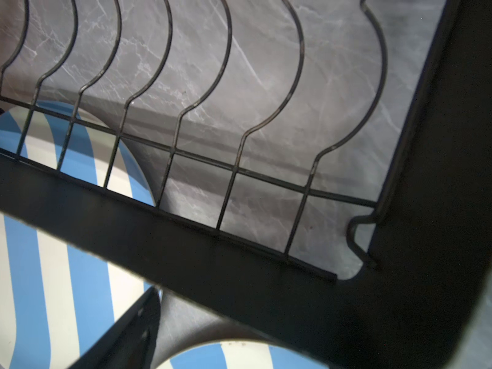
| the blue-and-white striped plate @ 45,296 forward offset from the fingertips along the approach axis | 0.050 meters |
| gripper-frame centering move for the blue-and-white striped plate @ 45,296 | Left 0.162 meters, down 0.070 meters |
